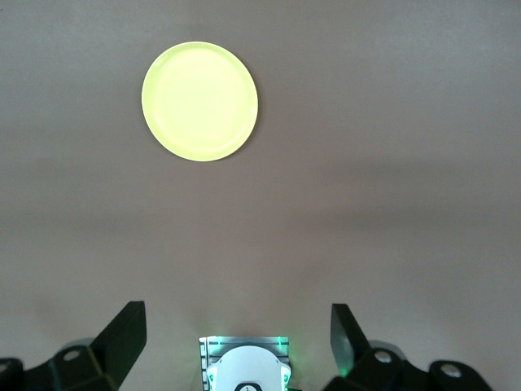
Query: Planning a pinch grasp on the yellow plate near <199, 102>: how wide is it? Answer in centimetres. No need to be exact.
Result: It measures about 18 centimetres.
